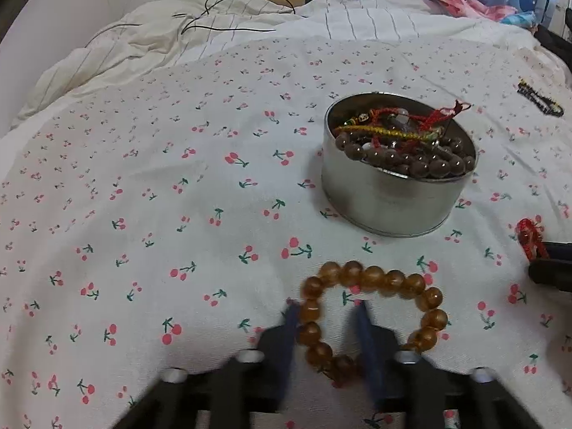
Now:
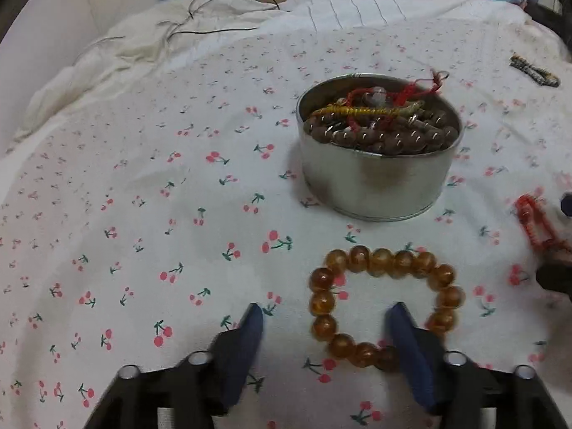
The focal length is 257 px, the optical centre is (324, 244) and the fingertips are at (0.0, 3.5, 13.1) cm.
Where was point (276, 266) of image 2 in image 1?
[296, 272]
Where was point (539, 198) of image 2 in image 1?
[538, 225]
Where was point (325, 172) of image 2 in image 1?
[348, 186]
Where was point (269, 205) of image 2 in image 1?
[289, 212]
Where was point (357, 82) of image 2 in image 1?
[377, 99]
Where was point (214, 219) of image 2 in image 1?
[231, 221]
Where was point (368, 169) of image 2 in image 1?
[387, 187]
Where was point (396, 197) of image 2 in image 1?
[410, 215]
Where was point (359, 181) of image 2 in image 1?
[377, 198]
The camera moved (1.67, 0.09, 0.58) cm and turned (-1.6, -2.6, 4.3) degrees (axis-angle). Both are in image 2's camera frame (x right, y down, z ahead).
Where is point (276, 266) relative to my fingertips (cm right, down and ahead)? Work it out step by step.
Match in image 1: (296, 272)
Lens distortion: small
Corrected for the turn = (296, 272) rotated by (1.6, 2.6, -4.3) degrees = (310, 266)
Disparity in x = 310 - 276 = 34 px
Pixels from centre = 310 - 324 = -14 px
Depth = (focal length · move right - pixels from centre · move ahead) / disparity = (257 · 1.67 - (-14) · 0.58) / 34 = (429.19 - (-8.12)) / 34 = 437.31 / 34 = 12.9 cm
Right of the camera = (x - centre x) · depth / focal length = (276 - 324) · 12.9 / 257 = -2.4 cm
Down from the camera = (y - centre y) · depth / focal length = (266 - 244) · 12.9 / 257 = 1.1 cm
Offset = (right, down, depth) - fingertips = (-2.4, 1.1, 12.9) - (0.0, 3.5, 13.1) = (-2.4, -2.4, -0.2) cm
Between the fingers? no
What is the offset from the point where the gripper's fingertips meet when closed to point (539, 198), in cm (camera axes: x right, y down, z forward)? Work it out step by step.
Match in image 1: (538, 225)
Lens distortion: too large to triangulate
Estimated depth ≈ 13.1 cm
Right of the camera ≈ 15.1 cm
Down from the camera ≈ -3.2 cm
Offset = (right, down, depth) - fingertips = (15.1, -3.2, 13.1) - (0.0, 3.5, 13.1) = (15.1, -6.7, 0.0) cm
Between the fingers? no
